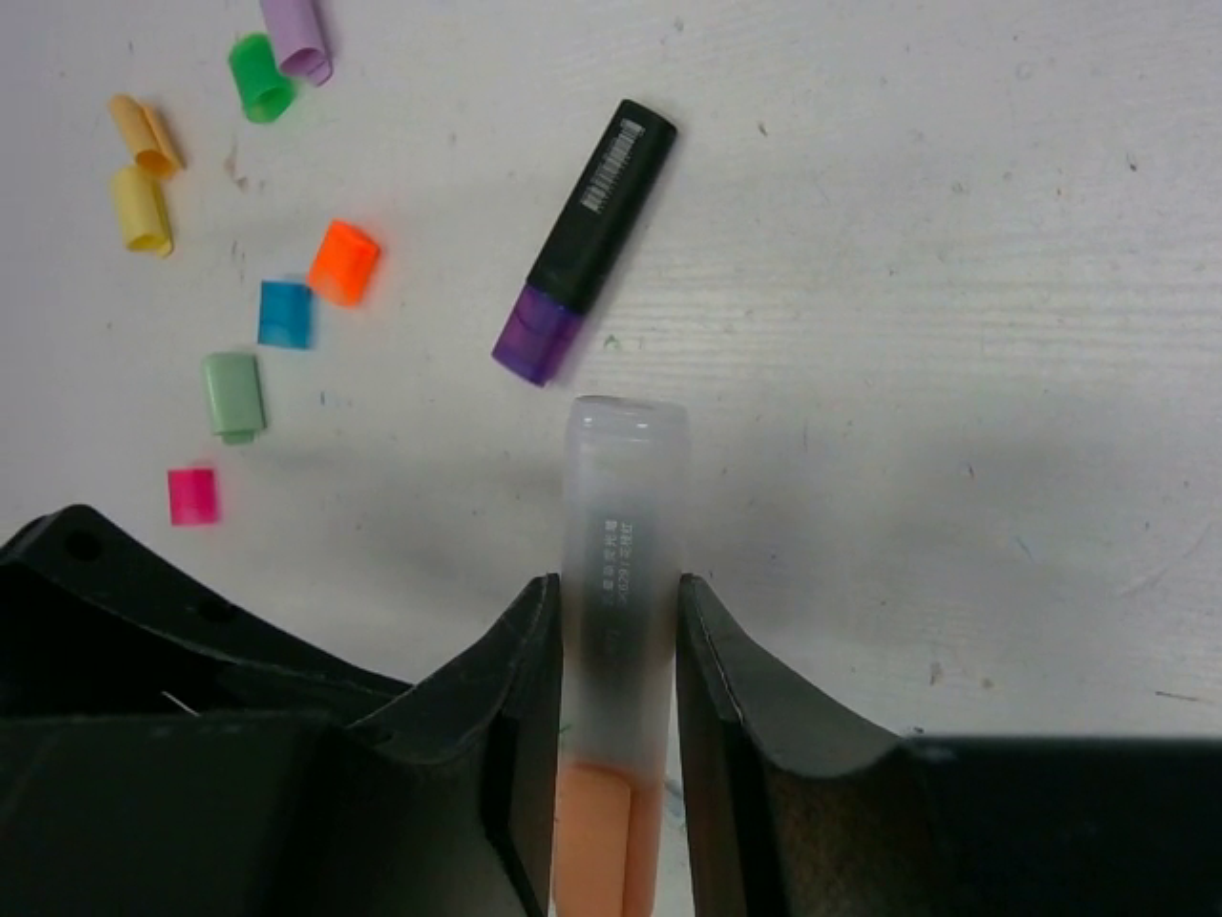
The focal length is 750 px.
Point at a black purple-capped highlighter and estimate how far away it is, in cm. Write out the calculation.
Pixel: (596, 214)
Edge pixels: (519, 374), (651, 109)
Apparent size = √((651 − 519)² + (374 − 109)²) = 296 px
Actual size ≈ 10.3 cm
Depth = focal length × actual size / apparent size = 750 × 10.3 / 296 = 26.1 cm
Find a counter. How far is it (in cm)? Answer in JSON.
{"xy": [955, 285], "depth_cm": 22.5}
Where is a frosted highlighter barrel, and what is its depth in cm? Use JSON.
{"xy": [621, 478], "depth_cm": 13.3}
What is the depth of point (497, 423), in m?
0.31
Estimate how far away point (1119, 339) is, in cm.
20.6
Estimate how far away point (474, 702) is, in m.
0.08
